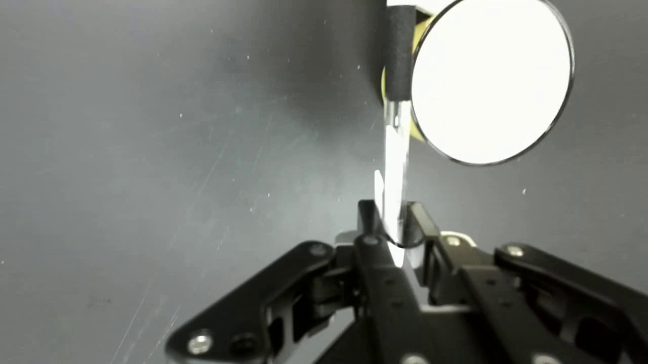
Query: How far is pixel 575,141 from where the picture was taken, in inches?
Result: Approximately 12.5 inches
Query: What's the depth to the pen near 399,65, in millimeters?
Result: Approximately 136 millimeters
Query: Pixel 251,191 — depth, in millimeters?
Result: Approximately 297 millimeters
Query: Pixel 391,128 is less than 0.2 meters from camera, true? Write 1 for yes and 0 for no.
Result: 1
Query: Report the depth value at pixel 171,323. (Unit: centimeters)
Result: Approximately 32.1 centimeters
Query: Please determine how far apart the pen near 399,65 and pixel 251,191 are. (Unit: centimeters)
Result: Approximately 18.9 centimeters
